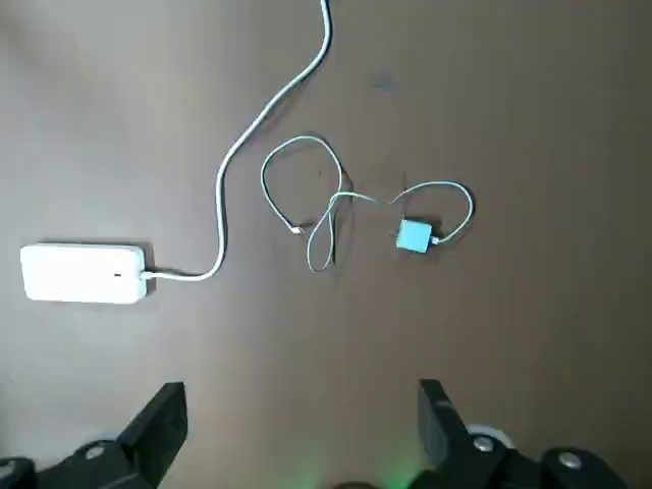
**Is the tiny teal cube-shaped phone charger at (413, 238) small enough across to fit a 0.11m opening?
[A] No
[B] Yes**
B

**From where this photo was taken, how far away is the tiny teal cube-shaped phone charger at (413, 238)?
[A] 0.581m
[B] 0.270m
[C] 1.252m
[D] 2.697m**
A

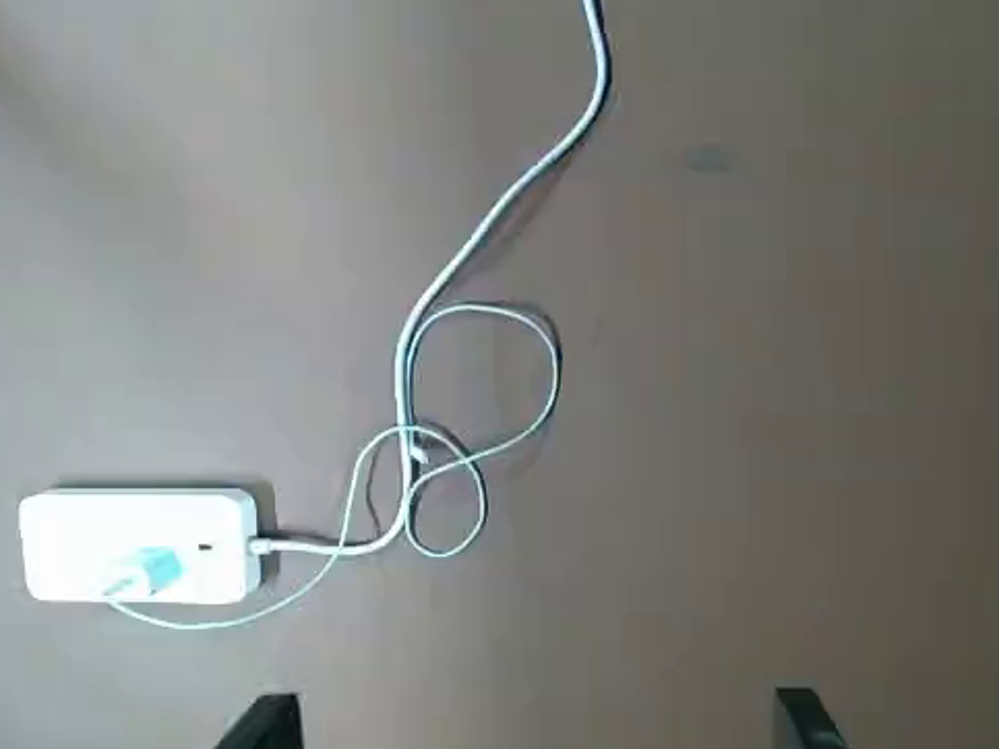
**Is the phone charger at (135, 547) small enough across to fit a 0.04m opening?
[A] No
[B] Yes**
A

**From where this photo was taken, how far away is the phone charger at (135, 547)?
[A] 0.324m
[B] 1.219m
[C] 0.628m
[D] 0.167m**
C

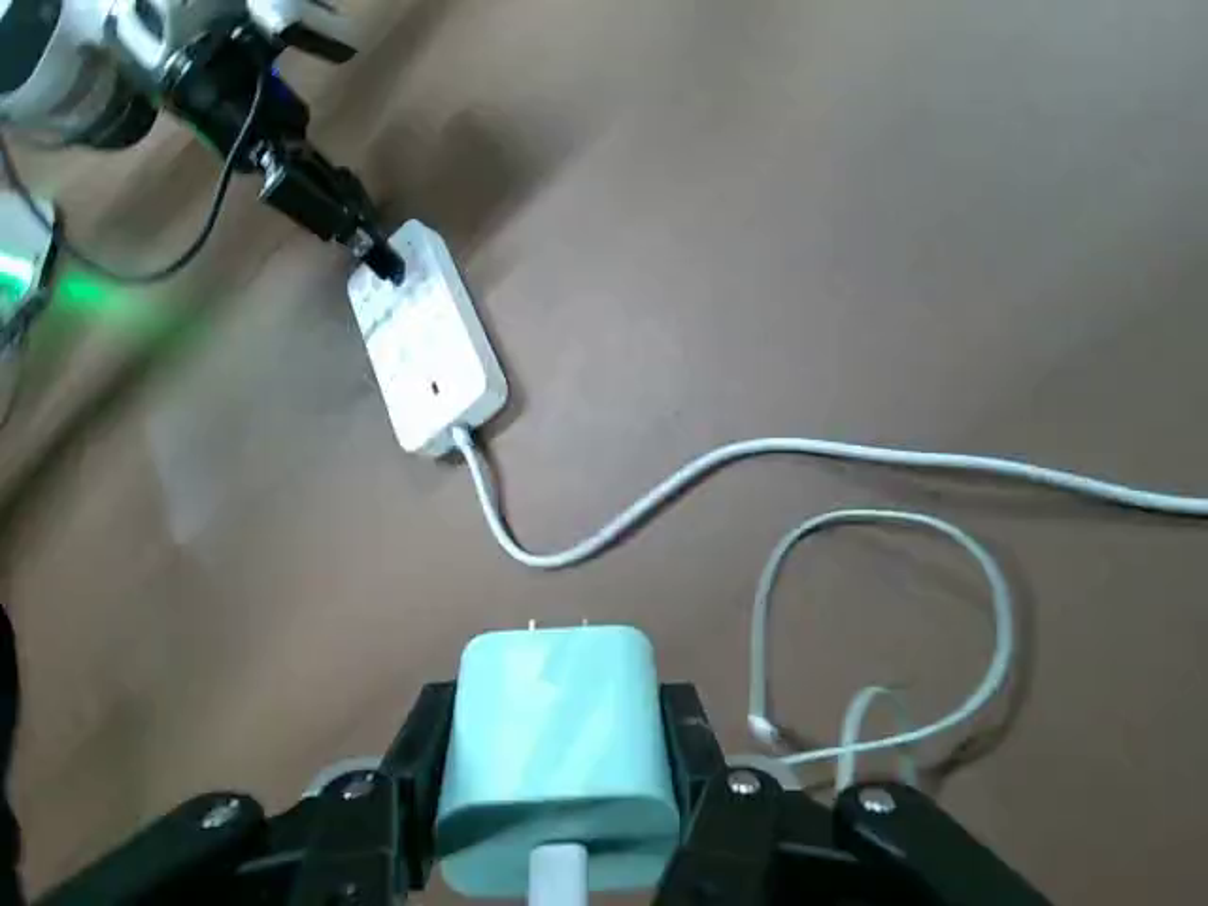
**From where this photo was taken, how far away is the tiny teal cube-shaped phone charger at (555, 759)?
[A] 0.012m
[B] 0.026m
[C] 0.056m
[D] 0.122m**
D

